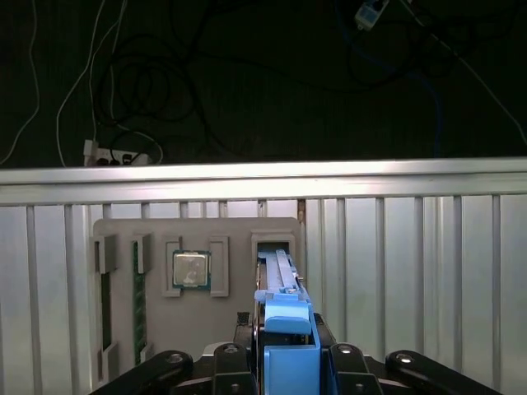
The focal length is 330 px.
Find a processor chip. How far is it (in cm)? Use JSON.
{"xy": [191, 263], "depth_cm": 31.4}
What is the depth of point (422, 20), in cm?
114.8
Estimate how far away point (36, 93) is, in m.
1.172
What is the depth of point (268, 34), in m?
1.149
